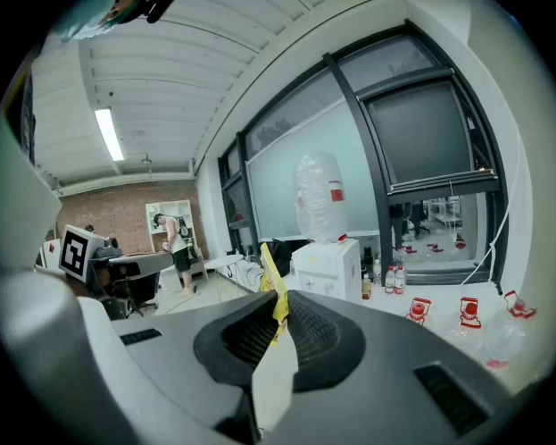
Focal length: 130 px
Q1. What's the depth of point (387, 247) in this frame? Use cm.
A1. The depth is 83.5 centimetres.

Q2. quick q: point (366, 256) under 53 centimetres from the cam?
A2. No.

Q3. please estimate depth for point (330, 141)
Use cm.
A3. I'd estimate 111.5 centimetres.

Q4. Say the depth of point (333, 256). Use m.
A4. 0.595 metres or so.

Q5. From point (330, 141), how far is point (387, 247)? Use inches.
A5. About 41.2 inches.

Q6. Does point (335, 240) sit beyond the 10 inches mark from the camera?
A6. Yes.

